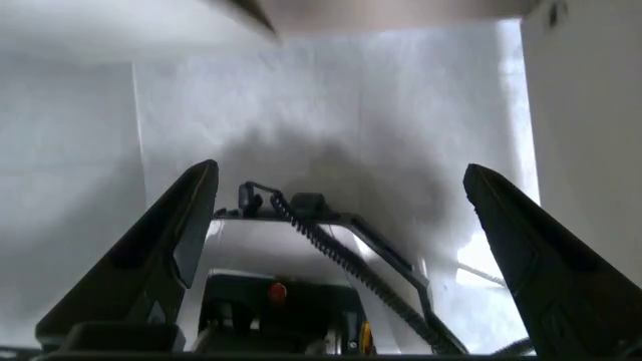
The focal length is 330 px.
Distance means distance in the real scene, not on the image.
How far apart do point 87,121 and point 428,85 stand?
711 millimetres

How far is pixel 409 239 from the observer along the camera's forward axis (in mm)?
682

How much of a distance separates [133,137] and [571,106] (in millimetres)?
873

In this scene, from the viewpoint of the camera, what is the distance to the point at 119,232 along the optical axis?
0.789 m

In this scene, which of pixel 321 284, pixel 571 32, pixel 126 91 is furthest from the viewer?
pixel 126 91

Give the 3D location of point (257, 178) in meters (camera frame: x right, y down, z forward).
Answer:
(-0.146, -0.001, 0.759)

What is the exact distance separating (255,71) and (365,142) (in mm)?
291

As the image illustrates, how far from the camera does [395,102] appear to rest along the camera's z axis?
664mm

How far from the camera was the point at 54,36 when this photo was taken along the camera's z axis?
0.434m

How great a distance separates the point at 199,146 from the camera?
788 mm

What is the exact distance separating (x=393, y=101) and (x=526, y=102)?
0.789 ft

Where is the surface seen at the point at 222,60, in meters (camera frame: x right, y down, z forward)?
(-0.222, -0.269, 0.741)

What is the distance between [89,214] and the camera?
0.714m

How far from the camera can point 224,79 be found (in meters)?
0.748

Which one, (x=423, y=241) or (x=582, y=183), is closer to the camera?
(x=582, y=183)

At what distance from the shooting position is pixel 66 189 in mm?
663

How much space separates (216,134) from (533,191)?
2.221 feet

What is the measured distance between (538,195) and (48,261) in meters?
0.950

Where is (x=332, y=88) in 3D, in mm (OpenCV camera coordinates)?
(26, -191, 691)

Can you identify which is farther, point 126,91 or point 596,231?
point 126,91

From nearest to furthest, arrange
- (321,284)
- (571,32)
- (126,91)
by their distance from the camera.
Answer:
1. (571,32)
2. (321,284)
3. (126,91)

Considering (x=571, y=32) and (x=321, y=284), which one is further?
(x=321, y=284)

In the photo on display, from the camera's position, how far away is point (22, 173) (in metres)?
0.585
